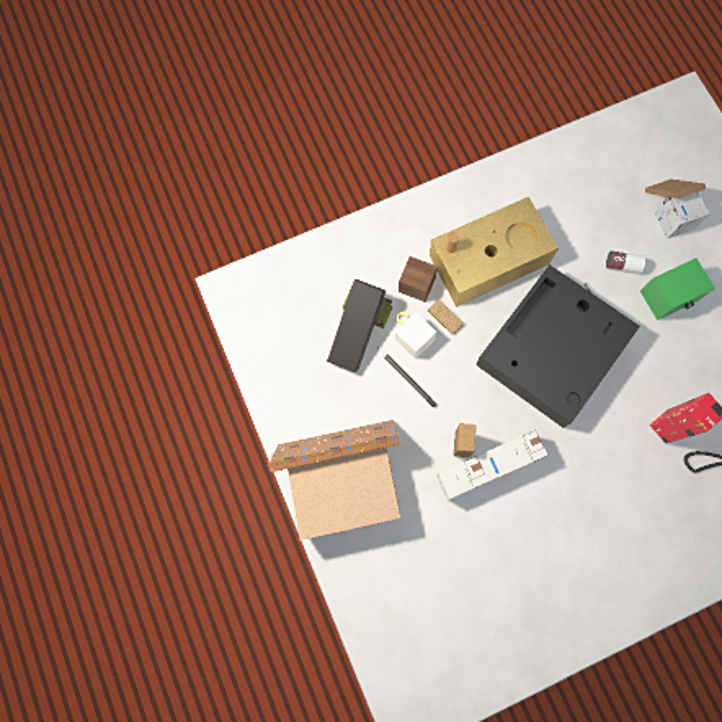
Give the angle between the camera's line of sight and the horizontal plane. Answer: 75°.
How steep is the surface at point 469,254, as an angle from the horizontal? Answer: 0°.
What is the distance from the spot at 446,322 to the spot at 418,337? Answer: 2.4 inches.
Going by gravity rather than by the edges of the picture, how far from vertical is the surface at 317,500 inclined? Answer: 90°.
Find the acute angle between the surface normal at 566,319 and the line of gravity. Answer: 0°.
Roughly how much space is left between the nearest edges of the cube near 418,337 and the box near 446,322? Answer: 0.9 inches.
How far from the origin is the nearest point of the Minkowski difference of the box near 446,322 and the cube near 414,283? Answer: 0.4 inches.
